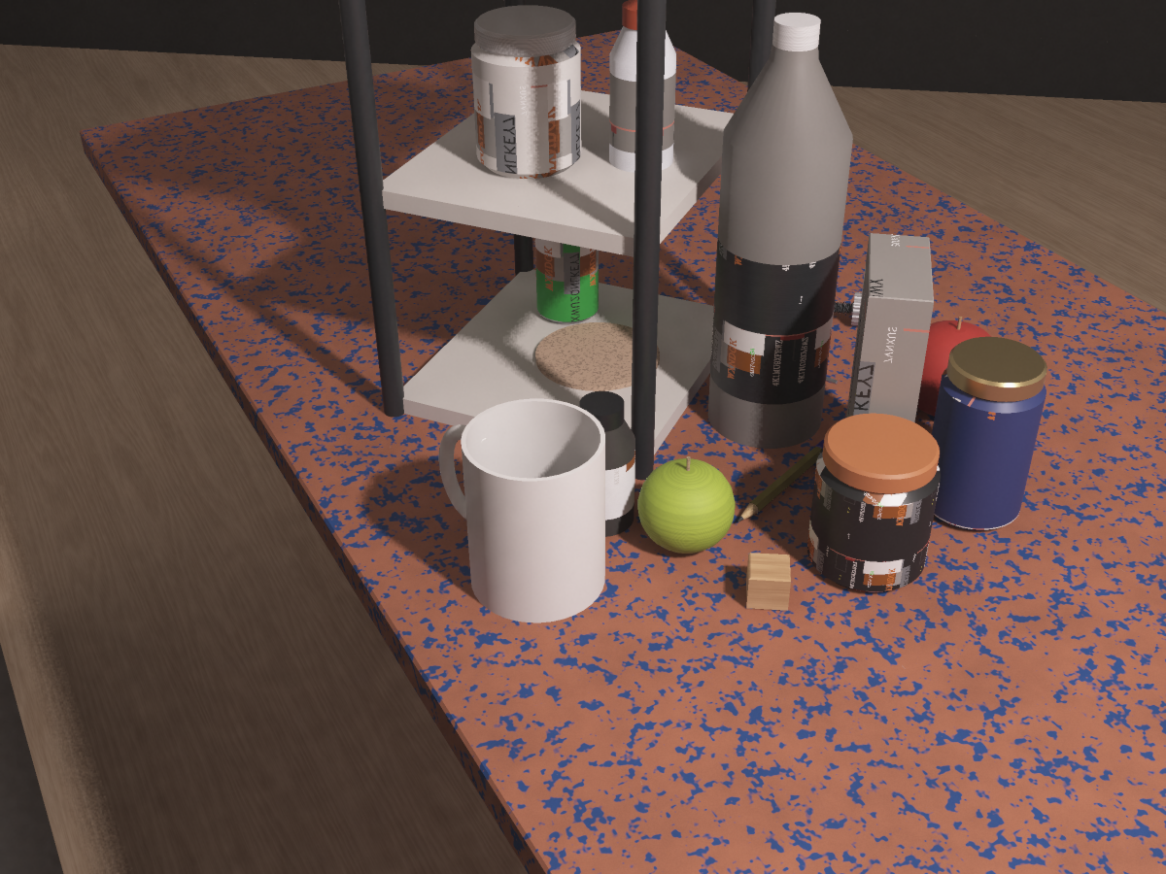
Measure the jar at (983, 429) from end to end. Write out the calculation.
Real size ≈ 13.3 cm
Endpoints: (962, 529), (1004, 338)
Size in pixels = sqrt((1004 - 962)^2 + (529 - 338)^2) = 196 px
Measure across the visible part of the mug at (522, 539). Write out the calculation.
Real size ≈ 14.2 cm
Endpoints: (522, 399), (522, 621)
Size in pixels = 621 - 399 = 222 px
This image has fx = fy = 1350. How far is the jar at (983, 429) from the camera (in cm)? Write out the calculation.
Depth = focal length * real size / size in pixels = 1350 * 13.3 / 196 = 91.6 cm
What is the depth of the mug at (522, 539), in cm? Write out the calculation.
Depth = focal length * real size / size in pixels = 1350 * 14.2 / 222 = 86.4 cm
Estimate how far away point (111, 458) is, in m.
2.145
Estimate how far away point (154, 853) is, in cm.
151.6
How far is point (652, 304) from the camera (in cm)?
90.4
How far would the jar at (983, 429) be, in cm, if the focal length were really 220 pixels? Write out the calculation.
Depth = focal length * real size / size in pixels = 220 * 13.3 / 196 = 14.9 cm
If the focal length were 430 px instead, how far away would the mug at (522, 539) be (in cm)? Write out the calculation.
Depth = focal length * real size / size in pixels = 430 * 14.2 / 222 = 27.5 cm
